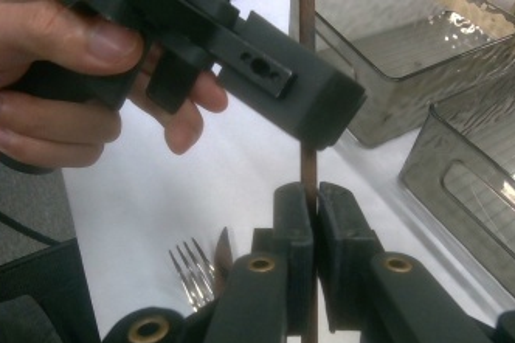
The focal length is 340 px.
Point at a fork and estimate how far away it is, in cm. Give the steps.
Pixel: (194, 270)
Edge pixels: (181, 279), (213, 266)
Span in the image = √((213 − 181)² + (279 − 266)²) = 35 px
Real span ≈ 2.2 cm
Distance = focal length × real span ÷ span in the image = 340 × 2.2 ÷ 35 = 21.4 cm
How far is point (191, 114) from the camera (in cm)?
17.0
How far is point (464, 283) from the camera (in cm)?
23.2
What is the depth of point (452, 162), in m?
0.221
